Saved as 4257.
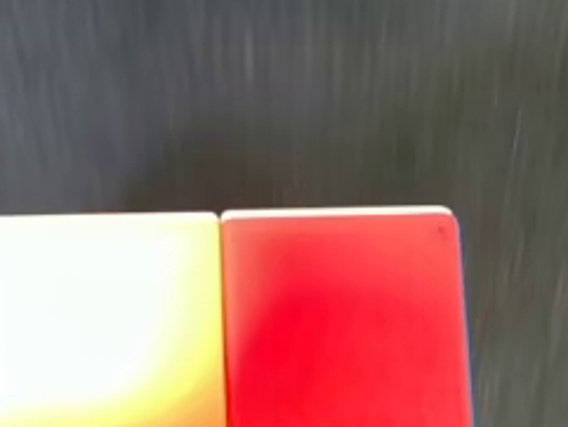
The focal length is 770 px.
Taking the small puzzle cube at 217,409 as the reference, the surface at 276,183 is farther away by seven centimetres.
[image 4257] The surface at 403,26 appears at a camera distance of seventeen centimetres.
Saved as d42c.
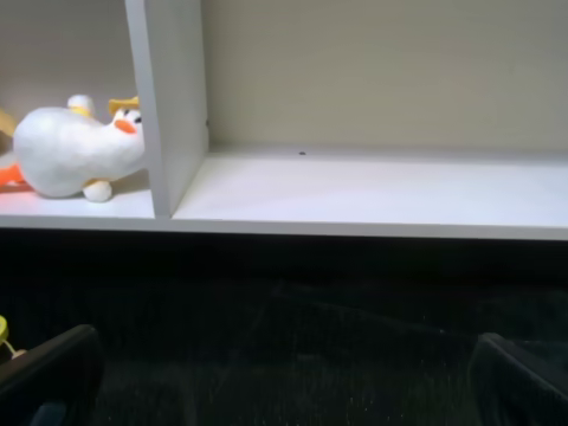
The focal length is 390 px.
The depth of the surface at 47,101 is forty-four centimetres.
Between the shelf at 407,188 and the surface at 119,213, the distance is twenty-six centimetres.
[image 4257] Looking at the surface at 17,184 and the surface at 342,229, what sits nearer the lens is the surface at 342,229.
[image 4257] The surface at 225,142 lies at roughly sixteen centimetres from the camera.
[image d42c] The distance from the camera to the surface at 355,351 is thirty-one centimetres.
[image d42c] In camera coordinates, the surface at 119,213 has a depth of thirty-one centimetres.
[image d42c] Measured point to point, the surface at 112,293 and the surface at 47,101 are twenty-four centimetres apart.
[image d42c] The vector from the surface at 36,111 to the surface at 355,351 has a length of thirty-three centimetres.
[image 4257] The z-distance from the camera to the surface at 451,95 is sixteen centimetres.
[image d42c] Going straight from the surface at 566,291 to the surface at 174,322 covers thirty-seven centimetres.
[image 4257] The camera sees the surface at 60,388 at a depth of eight centimetres.
